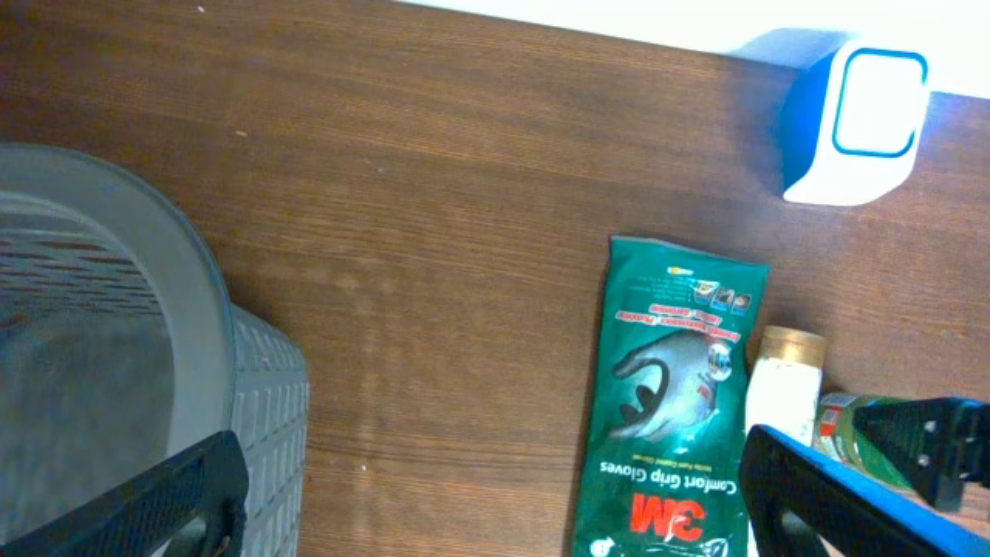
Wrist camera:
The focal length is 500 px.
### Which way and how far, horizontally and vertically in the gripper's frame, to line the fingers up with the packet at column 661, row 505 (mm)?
133 to the right, 269 down

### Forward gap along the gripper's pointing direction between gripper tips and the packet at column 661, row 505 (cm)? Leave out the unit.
21.2

